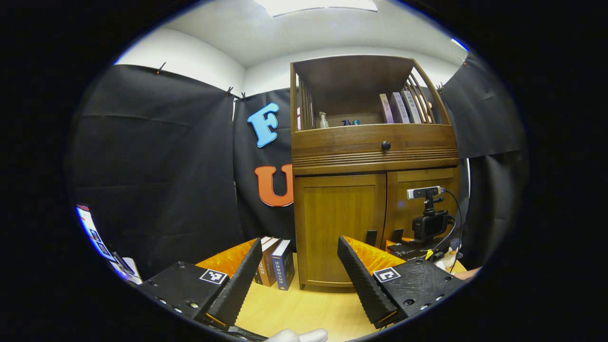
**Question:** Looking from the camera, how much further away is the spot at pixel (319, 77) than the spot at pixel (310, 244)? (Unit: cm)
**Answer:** 17.2cm

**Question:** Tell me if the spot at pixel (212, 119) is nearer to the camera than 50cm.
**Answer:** no

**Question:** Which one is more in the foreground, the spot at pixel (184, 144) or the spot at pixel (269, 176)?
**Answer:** the spot at pixel (184, 144)

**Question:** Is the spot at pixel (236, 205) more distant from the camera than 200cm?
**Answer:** no

